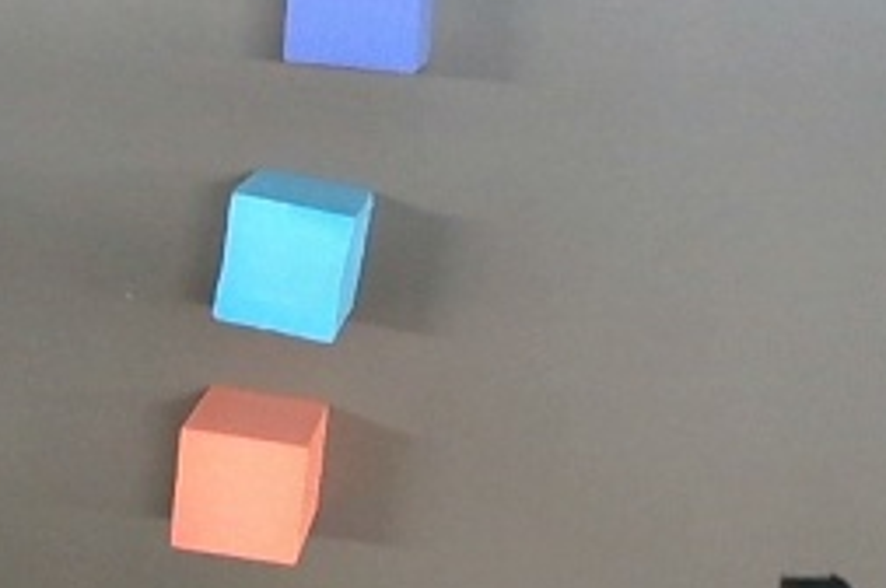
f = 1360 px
Input: What's the range from the camera to the blue block located at (x=295, y=246)? Reply in plain English.
Output: That's 0.627 m.
Input: Width of the blue block located at (x=295, y=246) please. Reply in plain English.
Output: Around 0.063 m across.
